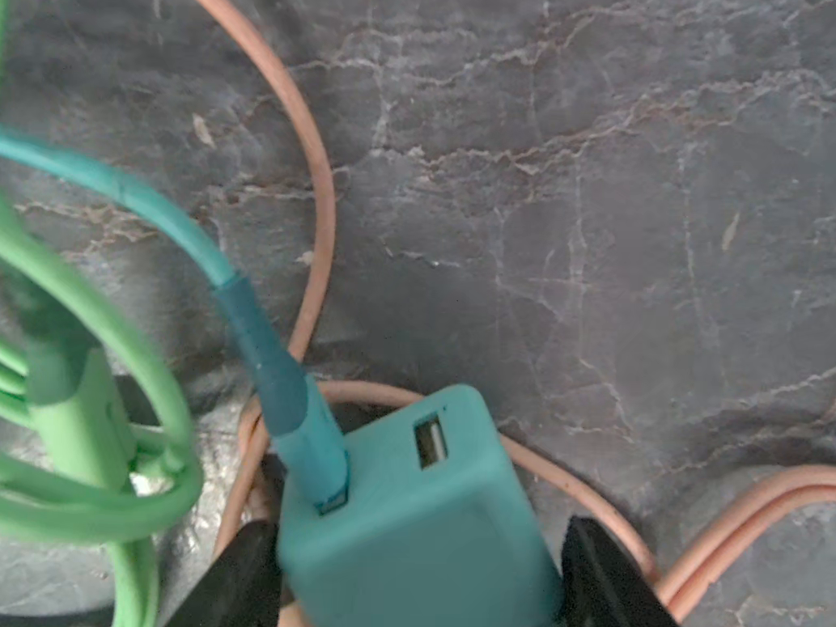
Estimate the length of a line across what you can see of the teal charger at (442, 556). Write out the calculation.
True size ≈ 3.9 cm
Edge pixels: (310, 618), (533, 514)
Size in pixels = √((533 - 310)² + (618 - 514)²) = 246 px
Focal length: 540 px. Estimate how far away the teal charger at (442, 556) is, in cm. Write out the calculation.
Depth = focal length × true size / size in pixels = 540 × 3.9 / 246 = 8.6 cm
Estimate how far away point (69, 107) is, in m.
0.098
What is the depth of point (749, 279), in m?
0.115
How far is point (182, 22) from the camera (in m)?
0.097
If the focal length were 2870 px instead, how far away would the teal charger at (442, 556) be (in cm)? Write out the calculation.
Depth = focal length × true size / size in pixels = 2870 × 3.9 / 246 = 45.5 cm
